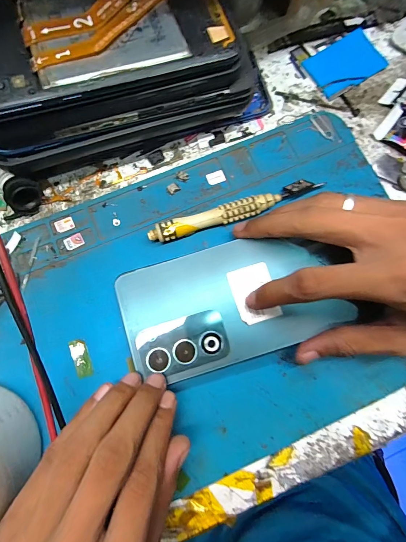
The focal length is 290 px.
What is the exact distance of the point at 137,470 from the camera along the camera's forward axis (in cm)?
13.0

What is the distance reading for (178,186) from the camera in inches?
8.17

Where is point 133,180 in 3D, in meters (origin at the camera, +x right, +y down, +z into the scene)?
(-0.051, -0.066, 0.211)

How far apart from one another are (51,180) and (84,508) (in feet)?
0.64

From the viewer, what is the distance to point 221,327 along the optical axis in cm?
17.9

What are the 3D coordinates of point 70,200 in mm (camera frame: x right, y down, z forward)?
(-96, -51, 206)

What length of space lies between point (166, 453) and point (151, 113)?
188 mm

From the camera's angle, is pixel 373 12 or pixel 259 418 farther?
pixel 373 12

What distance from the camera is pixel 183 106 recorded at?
178 millimetres

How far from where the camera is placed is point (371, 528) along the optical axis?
0.954ft

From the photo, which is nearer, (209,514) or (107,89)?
(107,89)

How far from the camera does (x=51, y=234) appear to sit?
0.20 metres

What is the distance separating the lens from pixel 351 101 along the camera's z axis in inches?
9.07

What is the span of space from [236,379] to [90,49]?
8.07 inches

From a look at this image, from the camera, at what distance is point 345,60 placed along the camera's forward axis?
236 mm

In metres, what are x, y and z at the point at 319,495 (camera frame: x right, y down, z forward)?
(0.129, 0.250, 0.322)

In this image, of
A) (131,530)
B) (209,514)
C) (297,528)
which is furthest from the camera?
(297,528)

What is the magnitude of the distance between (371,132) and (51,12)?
0.22 metres

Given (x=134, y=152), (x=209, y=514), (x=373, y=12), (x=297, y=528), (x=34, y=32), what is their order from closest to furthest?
(x=34, y=32) → (x=209, y=514) → (x=134, y=152) → (x=373, y=12) → (x=297, y=528)

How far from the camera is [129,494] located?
0.12m

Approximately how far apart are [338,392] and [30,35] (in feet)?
0.88

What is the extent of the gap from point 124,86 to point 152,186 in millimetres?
67

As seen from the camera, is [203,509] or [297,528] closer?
[203,509]
